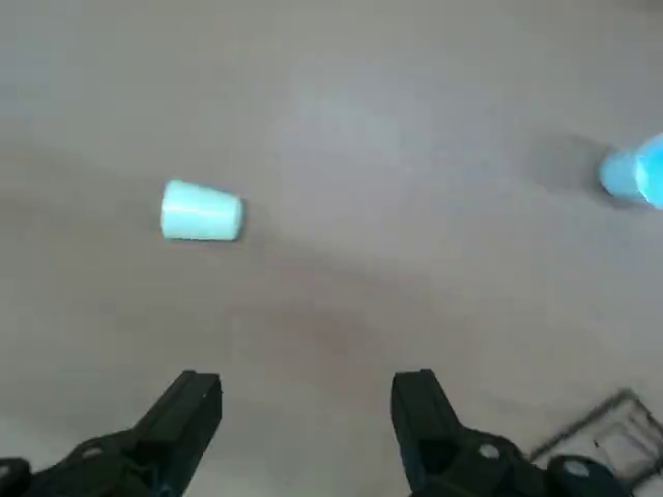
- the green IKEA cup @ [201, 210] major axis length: 10cm
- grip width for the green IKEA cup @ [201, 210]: 7cm
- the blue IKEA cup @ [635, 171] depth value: 45cm
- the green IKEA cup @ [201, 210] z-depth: 48cm
